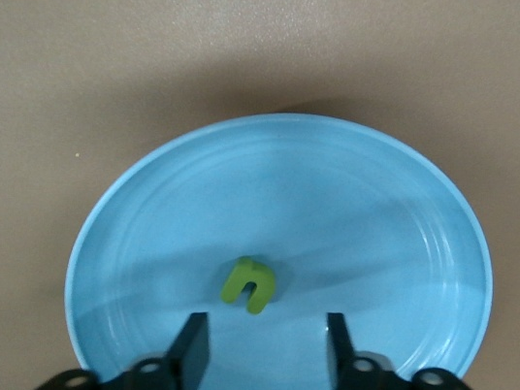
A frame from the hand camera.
The sideways and vertical offset from the gripper's axis to the blue plate located at (x=366, y=233) is 47 mm right and 39 mm up.
The along-axis distance from the fingertips to the blue plate located at (x=366, y=233) works out to 22 mm.
